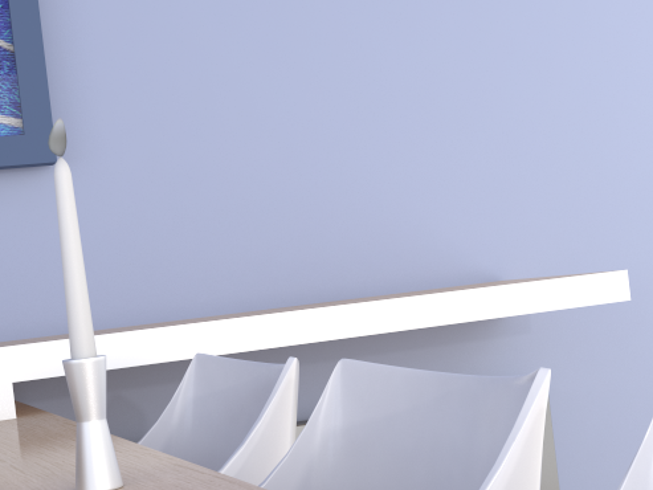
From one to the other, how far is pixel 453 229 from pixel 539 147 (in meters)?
0.31

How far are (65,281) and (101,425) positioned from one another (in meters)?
0.14

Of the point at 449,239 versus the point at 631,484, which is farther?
the point at 449,239

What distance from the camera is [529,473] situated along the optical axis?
1.00m

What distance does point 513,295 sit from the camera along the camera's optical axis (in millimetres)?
2312

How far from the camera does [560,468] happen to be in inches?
113

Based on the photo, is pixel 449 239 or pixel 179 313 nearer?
pixel 179 313

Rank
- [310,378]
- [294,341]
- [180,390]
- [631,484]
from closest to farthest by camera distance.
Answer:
[631,484]
[180,390]
[294,341]
[310,378]

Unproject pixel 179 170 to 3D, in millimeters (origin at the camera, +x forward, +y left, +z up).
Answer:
(2545, 320, 163)

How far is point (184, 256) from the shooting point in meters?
2.54

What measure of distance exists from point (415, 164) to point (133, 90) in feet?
2.25

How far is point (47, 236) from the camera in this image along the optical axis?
242 cm

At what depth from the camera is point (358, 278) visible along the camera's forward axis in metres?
2.69

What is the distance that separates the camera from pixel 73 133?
246 centimetres

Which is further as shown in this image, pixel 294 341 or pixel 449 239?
pixel 449 239

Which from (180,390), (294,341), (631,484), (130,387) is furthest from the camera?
(130,387)

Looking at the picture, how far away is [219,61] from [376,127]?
1.32 ft

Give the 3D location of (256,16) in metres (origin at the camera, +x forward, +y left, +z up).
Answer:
(2.64, 0.16, 0.51)

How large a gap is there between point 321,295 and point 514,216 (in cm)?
53

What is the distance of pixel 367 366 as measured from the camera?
138 centimetres

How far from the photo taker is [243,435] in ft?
6.03

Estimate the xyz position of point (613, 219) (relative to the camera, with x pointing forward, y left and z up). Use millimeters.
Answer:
(2973, -698, 61)

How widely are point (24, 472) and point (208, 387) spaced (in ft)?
2.27
